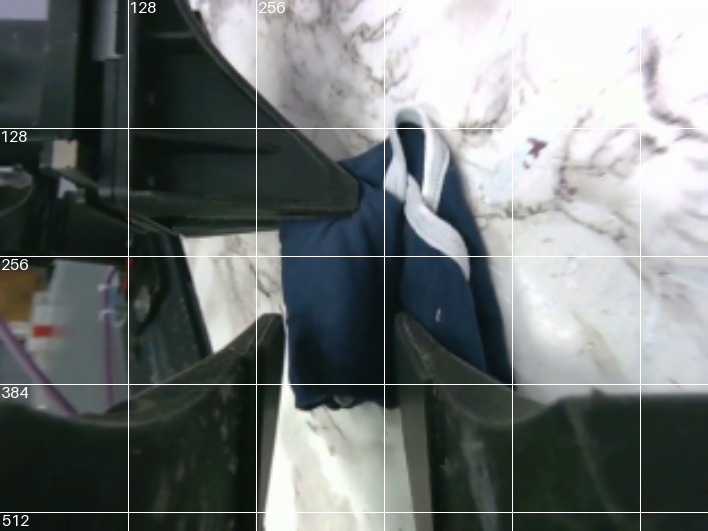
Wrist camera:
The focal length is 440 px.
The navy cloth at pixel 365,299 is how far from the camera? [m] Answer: 0.146 m.
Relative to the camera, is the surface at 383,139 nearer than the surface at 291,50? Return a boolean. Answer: True
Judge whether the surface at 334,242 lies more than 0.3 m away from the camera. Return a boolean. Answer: False
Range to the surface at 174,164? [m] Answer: 0.151 m.
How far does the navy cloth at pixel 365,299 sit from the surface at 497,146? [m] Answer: 0.066 m.
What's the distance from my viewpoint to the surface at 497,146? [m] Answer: 0.141 m.
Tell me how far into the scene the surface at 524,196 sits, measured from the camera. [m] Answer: 0.132 m.
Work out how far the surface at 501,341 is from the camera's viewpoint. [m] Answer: 0.132 m.
